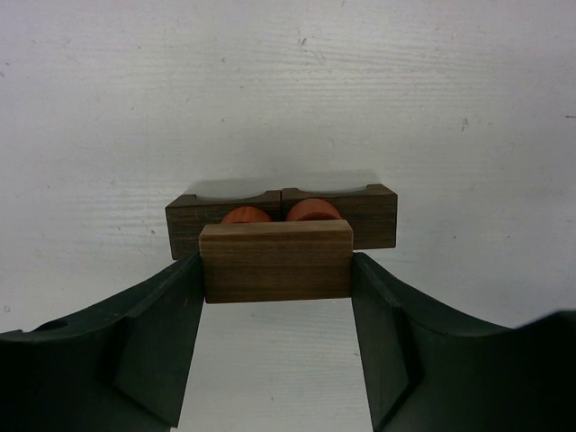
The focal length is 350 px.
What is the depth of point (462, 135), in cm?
21.3
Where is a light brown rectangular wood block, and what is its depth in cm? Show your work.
Location: (273, 261)
Edges: (202, 264), (350, 259)
Span in pixels = sqrt((350 - 202)^2 + (264 - 259)^2) = 148 px
True span ≈ 5.8 cm
Distance = focal length * true span / span in pixels = 350 * 5.8 / 148 = 13.7 cm
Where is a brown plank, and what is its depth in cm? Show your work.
Location: (189, 213)
Edges: (168, 231), (275, 190)
Span in pixels = sqrt((275 - 168)^2 + (231 - 190)^2) = 115 px
True span ≈ 6.4 cm
Distance = focal length * true span / span in pixels = 350 * 6.4 / 115 = 19.5 cm
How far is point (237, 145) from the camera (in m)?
0.203
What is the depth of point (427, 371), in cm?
6.4
